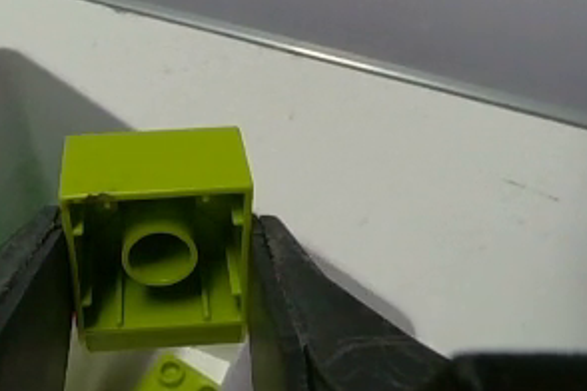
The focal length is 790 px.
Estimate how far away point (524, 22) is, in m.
0.440
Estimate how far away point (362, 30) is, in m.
0.484
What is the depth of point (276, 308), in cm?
9.8
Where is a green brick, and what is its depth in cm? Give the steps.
Position in the image: (154, 204)
Endpoints: (153, 133), (163, 346)
Size in the image = √((163 − 153)² + (346 − 133)²) = 213 px
Actual size ≈ 3.9 cm
Distance from the camera = focal length × actual size ÷ size in the image = 790 × 3.9 ÷ 213 = 14.5 cm
